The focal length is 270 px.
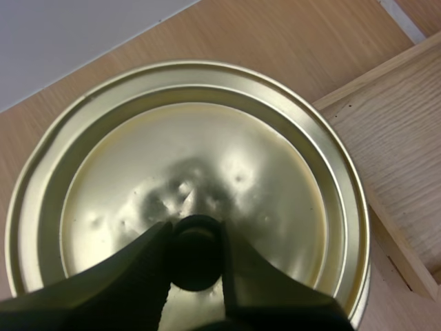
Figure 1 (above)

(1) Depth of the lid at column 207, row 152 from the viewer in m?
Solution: 0.145m
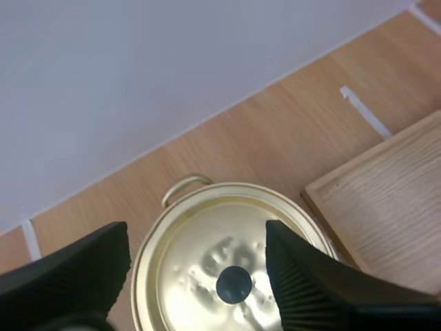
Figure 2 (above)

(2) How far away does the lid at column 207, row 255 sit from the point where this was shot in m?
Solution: 0.232m
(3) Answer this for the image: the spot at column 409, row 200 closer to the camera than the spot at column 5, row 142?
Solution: no
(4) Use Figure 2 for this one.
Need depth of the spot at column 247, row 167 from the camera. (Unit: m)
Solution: 0.339m
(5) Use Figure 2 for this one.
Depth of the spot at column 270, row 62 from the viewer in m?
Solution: 0.334m
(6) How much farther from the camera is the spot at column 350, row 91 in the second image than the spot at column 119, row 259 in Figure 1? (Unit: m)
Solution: 0.272m
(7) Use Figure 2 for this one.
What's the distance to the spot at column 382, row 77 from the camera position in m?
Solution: 0.357m
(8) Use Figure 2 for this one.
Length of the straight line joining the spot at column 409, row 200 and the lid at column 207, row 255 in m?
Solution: 0.228m
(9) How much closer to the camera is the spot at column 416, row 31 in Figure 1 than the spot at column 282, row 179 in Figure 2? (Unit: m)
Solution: 0.088m
